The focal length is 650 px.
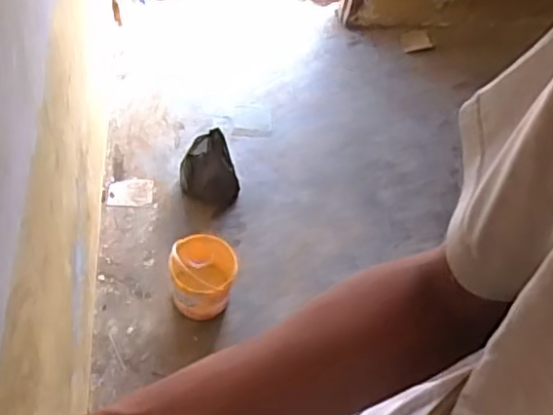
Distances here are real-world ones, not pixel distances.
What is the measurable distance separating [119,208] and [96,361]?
427 millimetres

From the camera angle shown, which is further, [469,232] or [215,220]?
[215,220]

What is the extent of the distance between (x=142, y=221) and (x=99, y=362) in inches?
15.90

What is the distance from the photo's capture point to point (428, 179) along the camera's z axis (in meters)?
1.960

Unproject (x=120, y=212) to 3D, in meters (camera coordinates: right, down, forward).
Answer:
(-0.424, 0.014, 1.730)

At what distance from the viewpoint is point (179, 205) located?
1690mm

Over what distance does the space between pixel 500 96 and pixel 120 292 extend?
1.328 meters

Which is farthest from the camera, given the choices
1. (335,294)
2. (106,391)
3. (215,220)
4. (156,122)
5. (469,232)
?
(156,122)

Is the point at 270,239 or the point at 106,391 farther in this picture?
the point at 270,239

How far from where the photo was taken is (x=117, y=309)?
5.138 ft

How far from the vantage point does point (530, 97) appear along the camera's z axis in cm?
37.7

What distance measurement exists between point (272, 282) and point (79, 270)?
0.545 metres

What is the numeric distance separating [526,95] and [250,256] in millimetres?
1368

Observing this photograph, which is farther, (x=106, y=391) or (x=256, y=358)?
(x=106, y=391)

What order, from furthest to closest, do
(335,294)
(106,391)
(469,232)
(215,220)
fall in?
(215,220), (106,391), (335,294), (469,232)

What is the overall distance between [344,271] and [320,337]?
1352mm

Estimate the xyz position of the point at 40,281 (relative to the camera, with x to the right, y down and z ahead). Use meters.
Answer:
(-0.336, 0.104, 0.905)

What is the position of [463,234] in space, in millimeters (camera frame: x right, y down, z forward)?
(106, 15, 390)

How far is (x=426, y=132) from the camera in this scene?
6.750 ft

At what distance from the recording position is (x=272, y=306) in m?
1.660

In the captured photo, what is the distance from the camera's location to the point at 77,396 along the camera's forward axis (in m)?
1.434

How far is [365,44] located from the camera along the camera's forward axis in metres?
2.258

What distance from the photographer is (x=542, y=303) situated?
307mm
